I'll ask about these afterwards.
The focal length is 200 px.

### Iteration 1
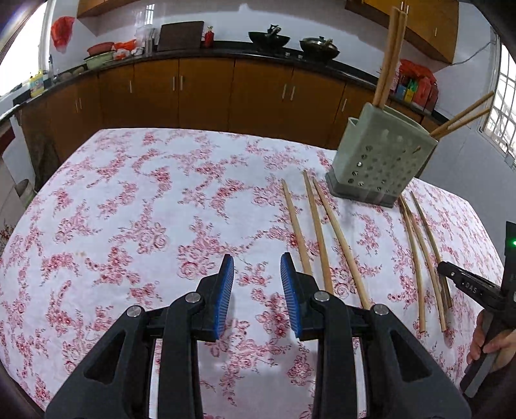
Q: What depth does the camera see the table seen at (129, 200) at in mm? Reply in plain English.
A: It's about 207 mm away.

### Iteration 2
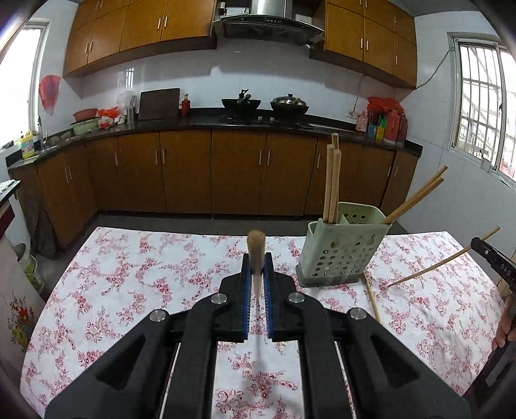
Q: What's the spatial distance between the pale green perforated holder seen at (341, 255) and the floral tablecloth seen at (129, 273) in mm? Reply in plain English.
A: Roughly 375 mm.
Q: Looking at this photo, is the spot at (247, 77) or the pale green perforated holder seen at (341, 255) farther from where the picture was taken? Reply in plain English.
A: The spot at (247, 77) is further away.
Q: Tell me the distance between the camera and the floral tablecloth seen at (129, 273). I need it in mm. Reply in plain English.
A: Somewhere near 299 mm.
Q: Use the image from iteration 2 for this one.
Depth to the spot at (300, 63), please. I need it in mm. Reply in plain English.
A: Looks like 1472 mm.
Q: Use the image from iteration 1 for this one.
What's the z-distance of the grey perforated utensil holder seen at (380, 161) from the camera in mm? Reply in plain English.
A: 222 mm.
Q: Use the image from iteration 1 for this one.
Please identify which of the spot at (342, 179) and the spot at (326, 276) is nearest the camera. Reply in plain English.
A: The spot at (326, 276) is closer to the camera.
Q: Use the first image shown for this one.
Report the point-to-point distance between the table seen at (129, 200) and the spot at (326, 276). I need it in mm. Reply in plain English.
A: Estimated: 237 mm.
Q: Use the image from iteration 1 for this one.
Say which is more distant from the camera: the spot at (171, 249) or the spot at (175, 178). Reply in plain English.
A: The spot at (175, 178), I'd say.
